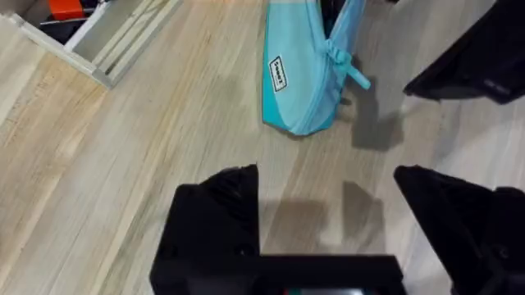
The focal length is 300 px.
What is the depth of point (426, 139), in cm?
33.1
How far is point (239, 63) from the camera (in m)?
0.350
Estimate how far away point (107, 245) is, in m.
0.305
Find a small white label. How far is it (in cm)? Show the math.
Position in the image: (277, 74)
Edge pixels: (274, 59), (281, 89)
Apparent size = sqrt((281 - 274)^2 + (89 - 59)^2) = 31 px
Physical size: about 3.2 cm
Distance = focal length * physical size / apparent size = 300 * 3.2 / 31 = 31.0 cm
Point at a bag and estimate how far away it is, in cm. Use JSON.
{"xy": [307, 66], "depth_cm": 26.2}
